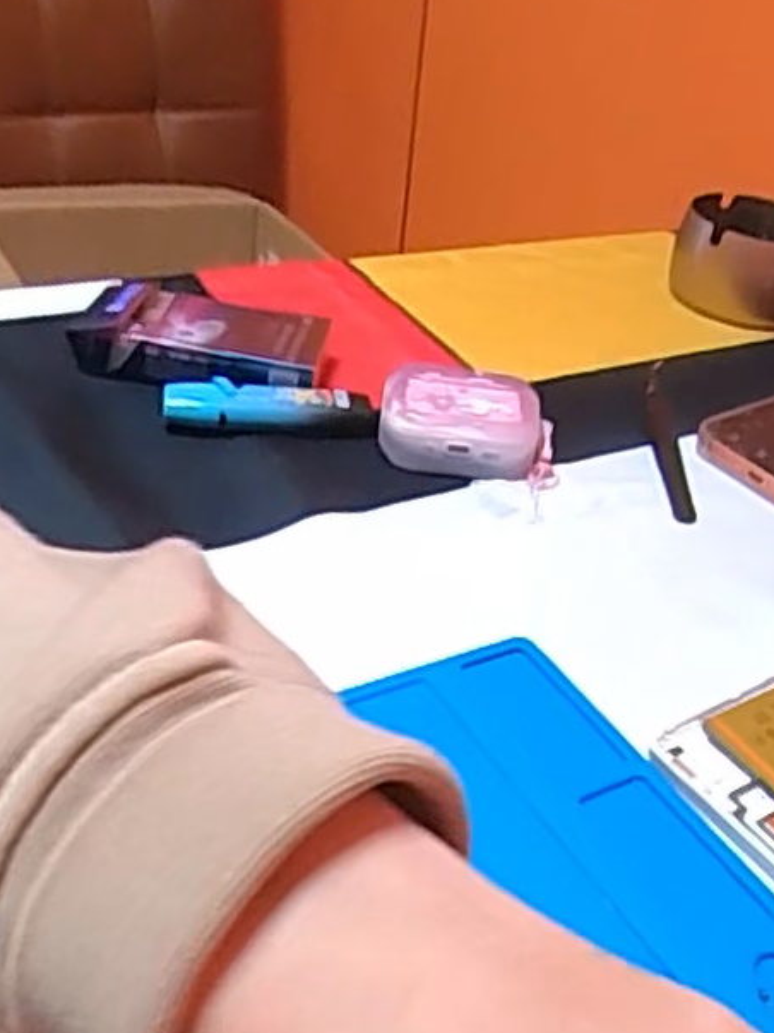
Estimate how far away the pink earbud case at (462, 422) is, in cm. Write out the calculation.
Edge pixels: (379, 411), (548, 433)
Physical span ≈ 7.1 cm
Span in pixels = √((548 - 379)² + (433 - 411)²) = 170 px
Focal length ≈ 1180 px
Depth = focal length × physical span / span in pixels = 1180 × 7.1 / 170 = 49.3 cm
